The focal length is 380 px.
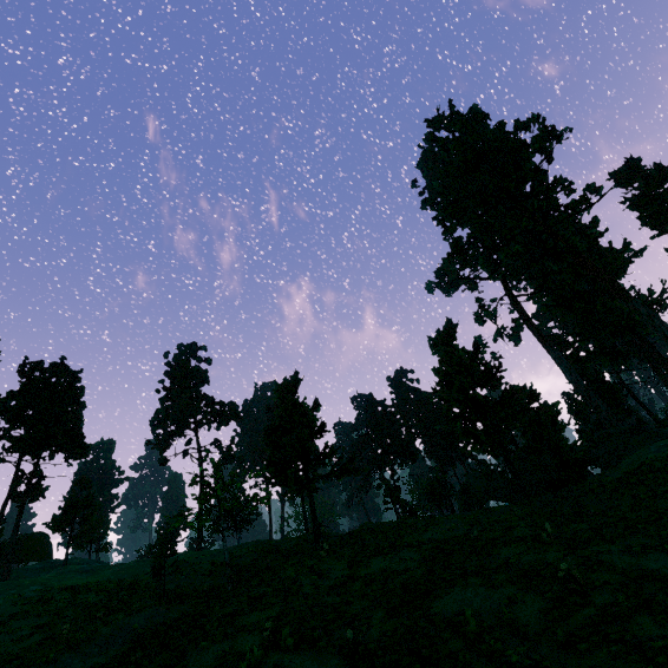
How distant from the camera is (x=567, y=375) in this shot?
46.0 metres

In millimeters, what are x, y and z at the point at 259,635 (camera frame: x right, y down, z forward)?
(-2429, 9864, 12766)

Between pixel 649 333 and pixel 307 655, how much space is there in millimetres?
53788

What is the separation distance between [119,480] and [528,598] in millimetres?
84777

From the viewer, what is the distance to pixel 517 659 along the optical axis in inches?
337

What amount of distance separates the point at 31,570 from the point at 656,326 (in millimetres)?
67614

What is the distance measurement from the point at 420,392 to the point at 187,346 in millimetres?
42278

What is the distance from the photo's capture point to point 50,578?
3211 cm

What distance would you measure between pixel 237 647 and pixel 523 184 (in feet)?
170

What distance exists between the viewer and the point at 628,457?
33.1 meters

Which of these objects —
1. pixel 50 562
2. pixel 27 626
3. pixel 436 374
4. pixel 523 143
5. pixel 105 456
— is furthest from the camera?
pixel 105 456

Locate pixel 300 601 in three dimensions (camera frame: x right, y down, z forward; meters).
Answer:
(-1.25, 10.17, 14.76)

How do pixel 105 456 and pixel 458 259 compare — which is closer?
pixel 458 259

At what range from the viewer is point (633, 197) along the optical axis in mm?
56009

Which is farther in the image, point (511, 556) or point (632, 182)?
point (632, 182)

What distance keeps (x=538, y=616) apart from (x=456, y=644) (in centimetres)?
277

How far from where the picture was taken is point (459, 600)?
12.2 meters

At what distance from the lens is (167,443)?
5715 centimetres

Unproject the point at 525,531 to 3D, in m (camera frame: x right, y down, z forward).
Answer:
(8.81, 9.02, 17.27)

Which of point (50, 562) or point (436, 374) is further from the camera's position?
point (50, 562)

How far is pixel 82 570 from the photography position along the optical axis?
120 ft

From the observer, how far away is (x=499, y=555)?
49.2 ft

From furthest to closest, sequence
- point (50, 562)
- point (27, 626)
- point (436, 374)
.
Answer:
point (50, 562)
point (436, 374)
point (27, 626)
